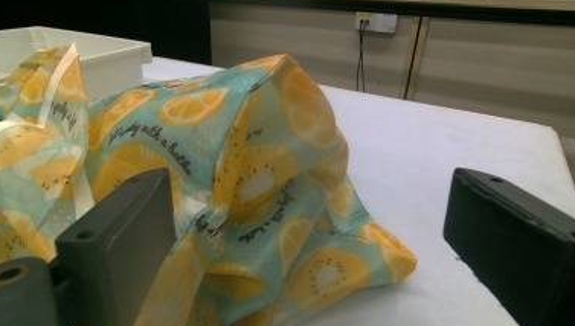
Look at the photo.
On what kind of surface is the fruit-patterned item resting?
It is resting on a white tabletop.

Give me the depth of the spot at pixel (383,273).
roughly 19.8 centimeters

Work out how far the spot at pixel (325,282) is from the camera's viewpoint.
roughly 19.0 centimeters

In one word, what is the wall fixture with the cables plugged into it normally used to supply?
Electricity

In the actual world, the spot at pixel (468,6) is how far from the point @ (247,169)?
roughly 113.3 centimeters

Depth check: which is nearer the camera, the point @ (247,169) or the spot at pixel (468,6)?
the point @ (247,169)

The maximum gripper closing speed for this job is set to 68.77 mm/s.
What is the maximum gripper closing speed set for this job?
The maximum gripper closing speed is set to 68.77 mm/s.

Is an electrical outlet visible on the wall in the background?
Yes, it is.

